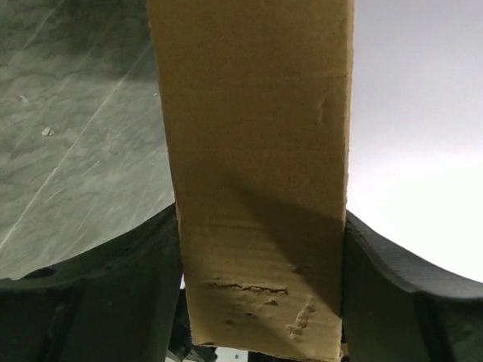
Q1. What's the straight-line gap from fingertip to the cardboard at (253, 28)?
A: 0.142 m B: 0.076 m
A1. B

